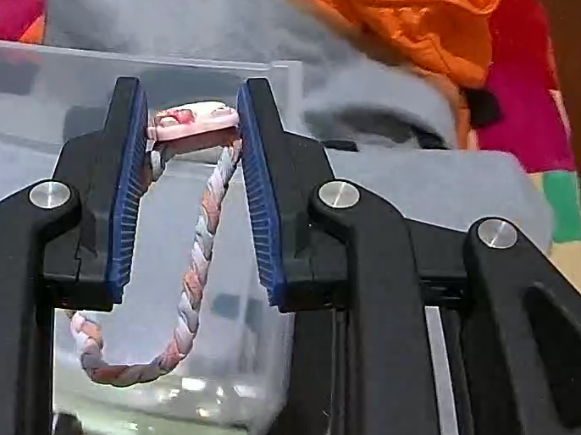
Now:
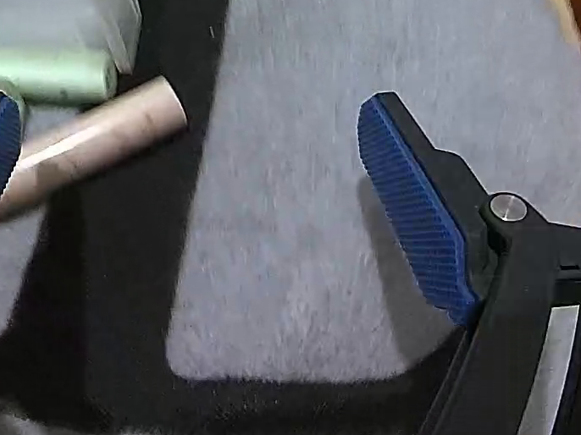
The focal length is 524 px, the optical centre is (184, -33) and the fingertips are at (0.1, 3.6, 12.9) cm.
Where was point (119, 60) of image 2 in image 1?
[254, 433]
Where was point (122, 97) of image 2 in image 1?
out of view
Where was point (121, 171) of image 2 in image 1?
out of view
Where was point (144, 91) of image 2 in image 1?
out of view
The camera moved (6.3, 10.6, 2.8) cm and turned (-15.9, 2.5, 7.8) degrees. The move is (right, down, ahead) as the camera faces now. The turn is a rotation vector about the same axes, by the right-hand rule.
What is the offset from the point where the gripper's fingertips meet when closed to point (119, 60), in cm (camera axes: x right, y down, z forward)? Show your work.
Match in image 1: (254, 433)
Lens distortion: too large to triangulate
Estimated depth ~ 16.5 cm
Right of the camera = (x - centre x) * depth / focal length = (119 - 184) * 16.5 / 524 = -2.0 cm
Down from the camera = (y - centre y) * depth / focal length = (60 - (-33)) * 16.5 / 524 = 2.9 cm
From the fingertips = (right, down, depth) - fingertips = (-2.0, 2.9, 16.5) - (0.1, 3.6, 12.9) = (-2.1, -0.7, 3.6) cm
Between the fingers? no
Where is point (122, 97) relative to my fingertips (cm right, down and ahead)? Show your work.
Match in image 1: out of view, so can't triangulate
Estimated depth ~ 14.9 cm
Right of the camera = (x - centre x) * depth / focal length = (122 - 184) * 14.9 / 524 = -1.8 cm
Down from the camera = (y - centre y) * depth / focal length = (97 - (-33)) * 14.9 / 524 = 3.7 cm
From the fingertips = (right, down, depth) - fingertips = (-1.8, 3.7, 14.9) - (0.1, 3.6, 12.9) = (-1.9, 0.1, 2.0) cm
Between the fingers? no
